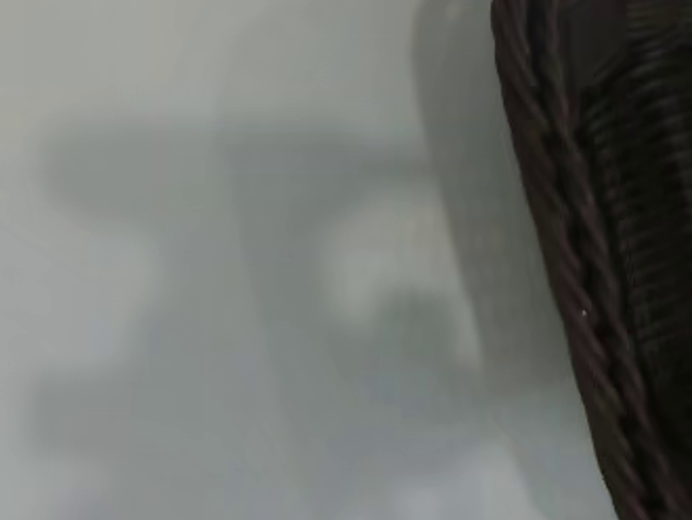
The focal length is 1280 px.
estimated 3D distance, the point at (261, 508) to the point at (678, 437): 14 cm
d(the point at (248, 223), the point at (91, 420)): 8 cm
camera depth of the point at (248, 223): 42 cm
